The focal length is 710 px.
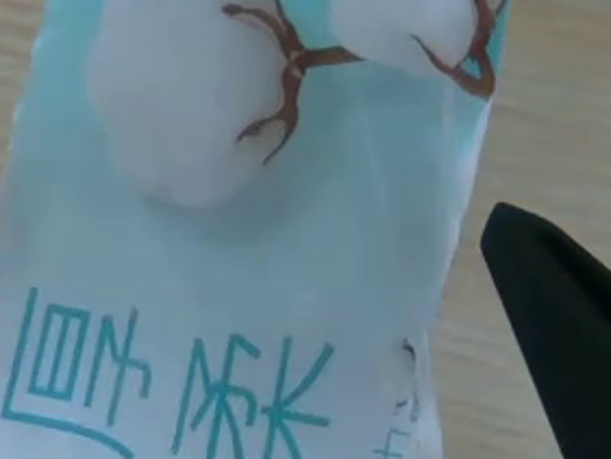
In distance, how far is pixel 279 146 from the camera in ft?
0.427

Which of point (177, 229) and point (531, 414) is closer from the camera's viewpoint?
point (177, 229)

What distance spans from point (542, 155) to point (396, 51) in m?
0.099

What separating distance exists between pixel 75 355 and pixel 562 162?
160mm

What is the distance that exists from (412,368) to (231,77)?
0.061m

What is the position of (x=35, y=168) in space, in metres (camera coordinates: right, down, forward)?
(-0.050, -0.012, 0.126)

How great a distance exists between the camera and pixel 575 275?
0.364 feet

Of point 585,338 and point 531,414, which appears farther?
point 531,414

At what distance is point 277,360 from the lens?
120 millimetres

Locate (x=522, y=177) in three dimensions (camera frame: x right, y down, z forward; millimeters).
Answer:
(60, -15, 219)

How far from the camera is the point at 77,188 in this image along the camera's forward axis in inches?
4.91

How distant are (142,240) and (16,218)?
2.4cm

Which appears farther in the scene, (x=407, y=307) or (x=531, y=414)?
(x=531, y=414)

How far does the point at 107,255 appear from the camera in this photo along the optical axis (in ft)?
0.400

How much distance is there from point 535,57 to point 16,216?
0.166 m

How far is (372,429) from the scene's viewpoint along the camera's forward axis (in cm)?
12.1

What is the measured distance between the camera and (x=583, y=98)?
9.04 inches

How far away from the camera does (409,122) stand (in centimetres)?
13.6

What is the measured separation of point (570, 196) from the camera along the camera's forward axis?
0.221 metres

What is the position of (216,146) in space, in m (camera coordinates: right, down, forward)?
(-0.016, -0.015, 0.128)
